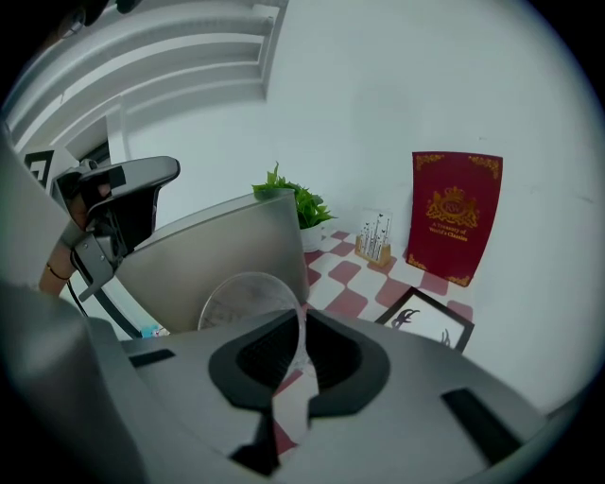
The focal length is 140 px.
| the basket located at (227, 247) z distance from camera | 18 centimetres |
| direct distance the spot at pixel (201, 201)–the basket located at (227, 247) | 78 centimetres |
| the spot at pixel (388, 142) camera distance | 33 centimetres |
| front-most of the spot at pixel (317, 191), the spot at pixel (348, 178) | the spot at pixel (348, 178) |
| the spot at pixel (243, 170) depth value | 81 centimetres |
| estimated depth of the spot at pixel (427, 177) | 21 centimetres |
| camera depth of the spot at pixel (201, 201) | 73 centimetres |
